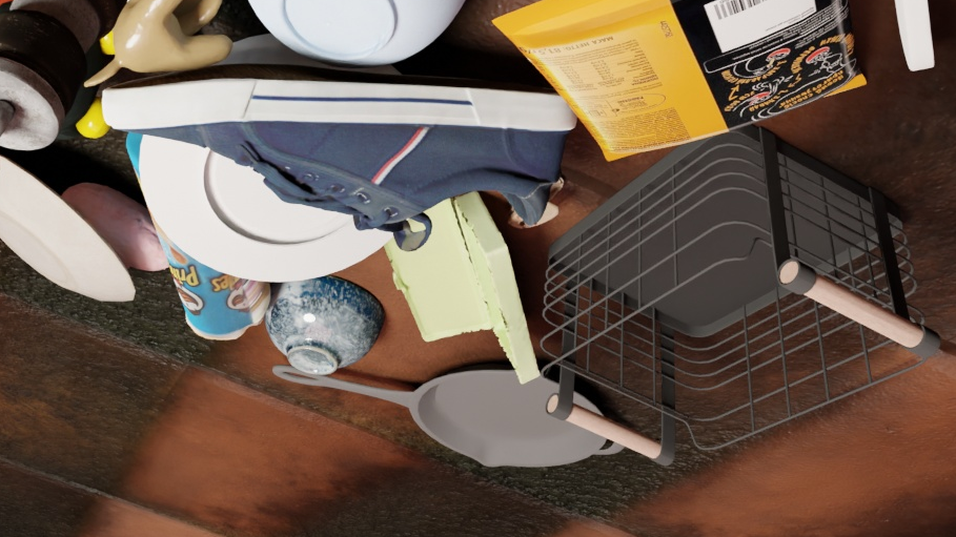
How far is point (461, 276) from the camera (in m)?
0.759
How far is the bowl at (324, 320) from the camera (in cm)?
89.0
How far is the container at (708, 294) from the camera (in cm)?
67.8
